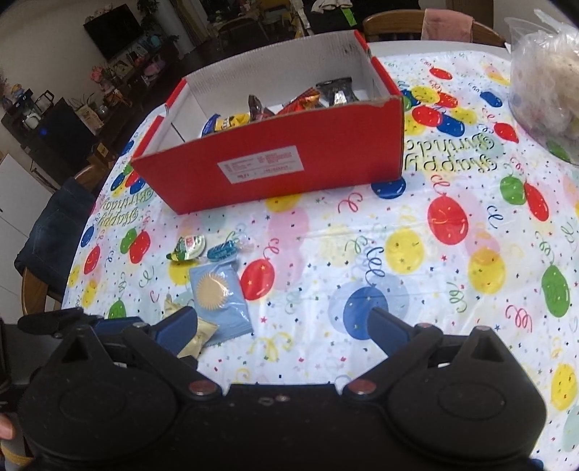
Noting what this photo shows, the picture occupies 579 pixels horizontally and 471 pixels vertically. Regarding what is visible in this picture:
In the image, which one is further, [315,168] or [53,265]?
[53,265]

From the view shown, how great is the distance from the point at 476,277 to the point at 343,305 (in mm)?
126

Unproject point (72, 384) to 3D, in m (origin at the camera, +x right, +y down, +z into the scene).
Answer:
(-0.053, 0.034, 0.045)

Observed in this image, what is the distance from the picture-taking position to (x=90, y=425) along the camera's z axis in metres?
0.035

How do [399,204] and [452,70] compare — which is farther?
[452,70]

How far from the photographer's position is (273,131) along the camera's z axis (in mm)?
215

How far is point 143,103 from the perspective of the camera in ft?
8.805

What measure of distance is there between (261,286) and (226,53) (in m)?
3.571

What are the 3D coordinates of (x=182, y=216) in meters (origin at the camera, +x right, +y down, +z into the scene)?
(-0.135, -0.041, 0.338)

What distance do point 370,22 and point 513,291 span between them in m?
0.783

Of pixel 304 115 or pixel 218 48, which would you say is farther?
pixel 218 48

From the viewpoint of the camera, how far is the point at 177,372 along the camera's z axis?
0.201 ft

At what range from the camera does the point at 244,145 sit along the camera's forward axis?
23.1 centimetres

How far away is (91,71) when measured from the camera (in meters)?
2.006

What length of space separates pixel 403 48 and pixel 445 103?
0.236 m

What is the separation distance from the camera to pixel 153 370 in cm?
6.3

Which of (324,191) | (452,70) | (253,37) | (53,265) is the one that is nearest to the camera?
(324,191)

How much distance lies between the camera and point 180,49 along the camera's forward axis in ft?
10.808

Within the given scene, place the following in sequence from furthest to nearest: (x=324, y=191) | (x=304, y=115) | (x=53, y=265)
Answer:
(x=53, y=265) > (x=324, y=191) > (x=304, y=115)

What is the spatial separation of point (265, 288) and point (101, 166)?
7.825ft

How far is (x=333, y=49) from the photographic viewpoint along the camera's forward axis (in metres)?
0.309

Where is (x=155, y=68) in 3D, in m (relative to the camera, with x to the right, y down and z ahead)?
(-1.754, -2.433, 2.775)

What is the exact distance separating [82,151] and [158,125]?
88.81 inches
